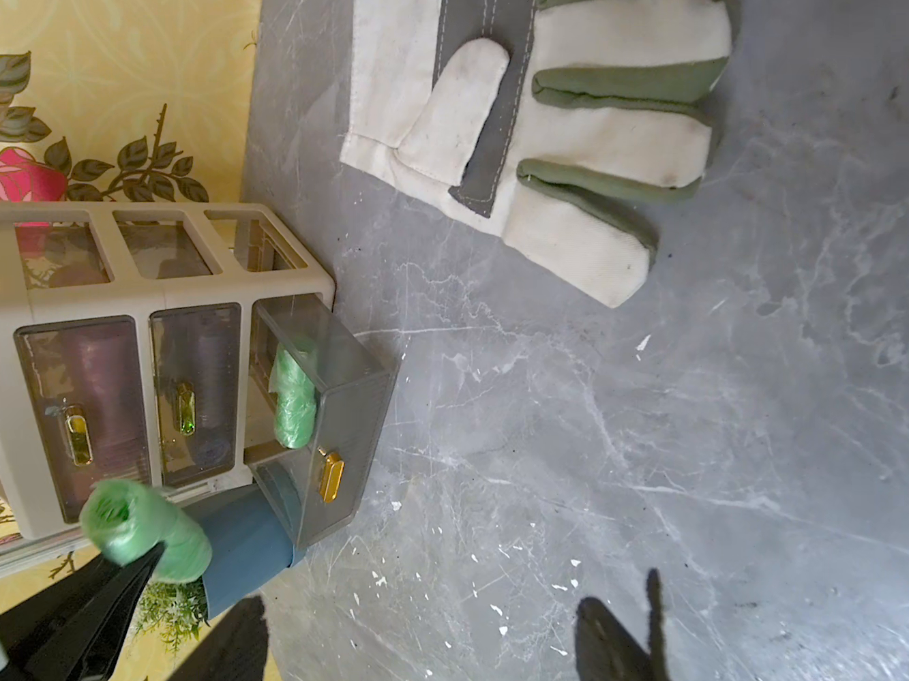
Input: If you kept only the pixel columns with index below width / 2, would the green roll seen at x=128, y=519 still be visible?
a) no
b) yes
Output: b
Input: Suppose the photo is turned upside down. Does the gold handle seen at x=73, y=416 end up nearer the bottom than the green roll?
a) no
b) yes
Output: b
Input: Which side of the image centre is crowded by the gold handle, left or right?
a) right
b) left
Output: b
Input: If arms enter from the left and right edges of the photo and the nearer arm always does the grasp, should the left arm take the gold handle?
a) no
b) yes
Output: b
